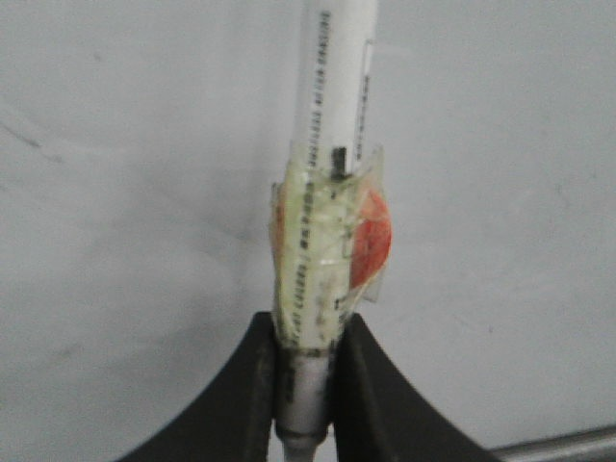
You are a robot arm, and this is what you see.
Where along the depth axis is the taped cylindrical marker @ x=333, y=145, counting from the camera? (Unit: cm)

8.3

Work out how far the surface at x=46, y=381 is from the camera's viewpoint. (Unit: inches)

5.4

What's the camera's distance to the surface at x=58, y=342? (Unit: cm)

13.4

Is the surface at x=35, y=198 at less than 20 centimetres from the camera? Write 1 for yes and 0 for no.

1

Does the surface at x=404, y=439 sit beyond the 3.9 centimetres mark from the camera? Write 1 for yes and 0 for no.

1

